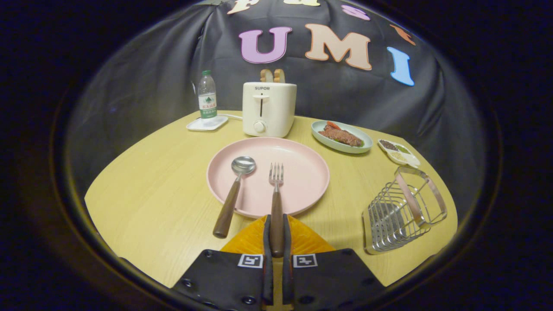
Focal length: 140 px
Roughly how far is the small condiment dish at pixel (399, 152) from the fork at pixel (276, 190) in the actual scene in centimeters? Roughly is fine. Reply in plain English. ~47 centimetres
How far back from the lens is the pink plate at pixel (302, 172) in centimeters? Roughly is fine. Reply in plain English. 26 centimetres.
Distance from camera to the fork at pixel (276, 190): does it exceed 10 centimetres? Yep.
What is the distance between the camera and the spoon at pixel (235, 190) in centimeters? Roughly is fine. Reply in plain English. 18 centimetres, roughly.
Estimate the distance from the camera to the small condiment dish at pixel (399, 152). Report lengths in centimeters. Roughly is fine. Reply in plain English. 37 centimetres or so.
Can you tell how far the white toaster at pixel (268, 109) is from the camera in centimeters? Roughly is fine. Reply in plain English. Around 32 centimetres.
